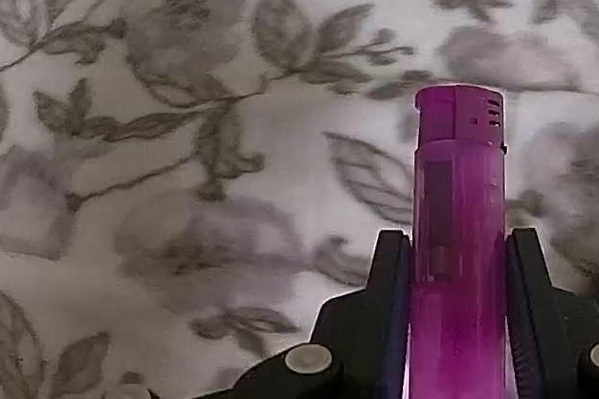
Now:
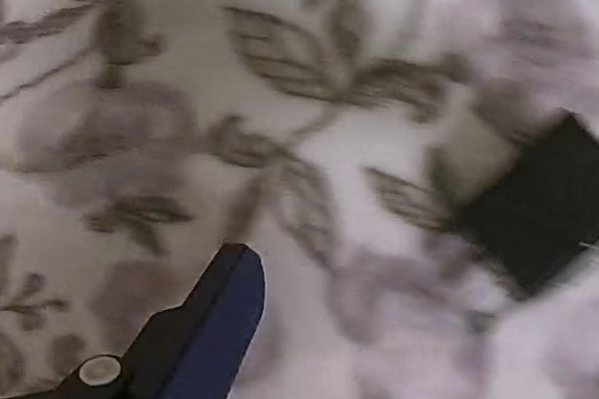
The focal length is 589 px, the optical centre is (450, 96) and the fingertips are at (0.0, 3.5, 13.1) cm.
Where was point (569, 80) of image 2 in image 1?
out of view
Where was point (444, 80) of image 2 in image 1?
[525, 215]
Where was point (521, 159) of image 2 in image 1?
[593, 286]
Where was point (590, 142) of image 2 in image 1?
out of view
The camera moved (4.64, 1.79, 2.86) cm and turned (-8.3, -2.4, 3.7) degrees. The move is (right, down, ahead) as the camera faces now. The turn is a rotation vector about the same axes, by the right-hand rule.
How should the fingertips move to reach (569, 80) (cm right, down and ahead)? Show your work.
Same point in image 1: out of view, so can't triangulate
Estimated depth ≈ 22.6 cm
Right of the camera = (x - centre x) × depth / focal length = (569 - 450) × 22.6 / 589 = 4.6 cm
Down from the camera = (y - centre y) × depth / focal length = (80 - 96) × 22.6 / 589 = -0.6 cm
Offset = (right, down, depth) - fingertips = (4.6, -0.6, 22.6) - (0.0, 3.5, 13.1) = (4.6, -4.1, 9.5) cm
Between the fingers? no
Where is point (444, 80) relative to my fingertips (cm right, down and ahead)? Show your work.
Same point in image 1: (525, 215)
Lens distortion: small
Without the rotation = (525, 215) rotated by (8.3, 2.4, -3.7) degrees = (553, 123)
Parallax in x = 553 - 444 = 109 px
Pixels from centre = 553 - 450 = 103 px
Depth = (focal length × move right - pixels from centre × move ahead) / parallax = (589 × 4.64 - 103 × 2.86) / 109 = (2732.96 - 294.58) / 109 = 2438.38 / 109 = 22.4 cm
Right of the camera = (x - centre x) × depth / focal length = (444 - 450) × 22.4 / 589 = -0.2 cm
Down from the camera = (y - centre y) × depth / focal length = (80 - 96) × 22.4 / 589 = -0.6 cm
Offset = (right, down, depth) - fingertips = (-0.2, -0.6, 22.4) - (0.0, 3.5, 13.1) = (-0.2, -4.1, 9.3) cm
Between the fingers? no
